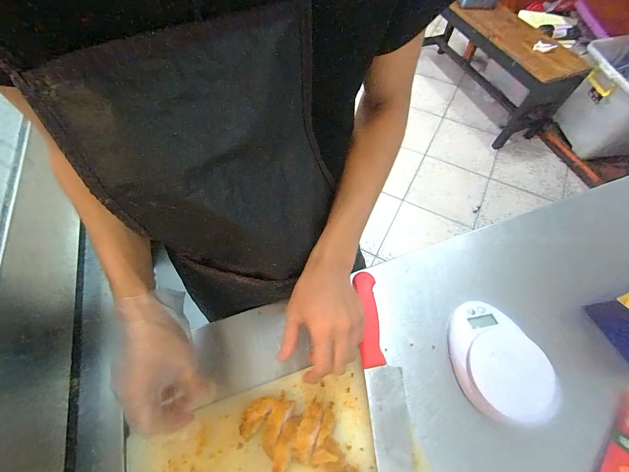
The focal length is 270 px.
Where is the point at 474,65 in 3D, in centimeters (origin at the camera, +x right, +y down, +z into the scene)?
(120.3, -127.1, 198.8)

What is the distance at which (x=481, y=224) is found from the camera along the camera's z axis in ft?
4.786

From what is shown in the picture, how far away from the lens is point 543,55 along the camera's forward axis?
1.474 metres

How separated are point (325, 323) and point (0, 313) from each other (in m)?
0.362

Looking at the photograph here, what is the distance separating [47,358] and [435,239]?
150.7cm

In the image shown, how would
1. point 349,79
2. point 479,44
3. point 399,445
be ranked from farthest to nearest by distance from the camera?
point 479,44, point 399,445, point 349,79

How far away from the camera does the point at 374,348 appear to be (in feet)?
1.201

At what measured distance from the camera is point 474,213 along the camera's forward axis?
4.884 feet

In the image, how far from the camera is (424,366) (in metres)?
0.379

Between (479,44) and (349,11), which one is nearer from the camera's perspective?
(349,11)

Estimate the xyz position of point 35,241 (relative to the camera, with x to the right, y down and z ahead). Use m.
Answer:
(-0.386, 0.008, 0.369)

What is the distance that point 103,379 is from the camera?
1.245ft

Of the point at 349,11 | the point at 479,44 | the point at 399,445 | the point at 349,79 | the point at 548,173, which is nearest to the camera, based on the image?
the point at 349,11

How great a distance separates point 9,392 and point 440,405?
0.497m

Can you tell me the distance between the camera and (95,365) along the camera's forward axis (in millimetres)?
387

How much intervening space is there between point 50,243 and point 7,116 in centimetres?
19.9

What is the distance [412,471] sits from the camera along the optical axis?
314mm

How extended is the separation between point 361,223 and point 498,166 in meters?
1.724

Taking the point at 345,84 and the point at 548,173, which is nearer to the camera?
the point at 345,84

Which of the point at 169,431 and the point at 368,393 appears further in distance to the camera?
the point at 368,393

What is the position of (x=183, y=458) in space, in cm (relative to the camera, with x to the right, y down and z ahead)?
(-16.1, 27.3, 32.7)

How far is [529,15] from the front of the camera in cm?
159.4

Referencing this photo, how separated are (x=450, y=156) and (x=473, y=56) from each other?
0.943 m
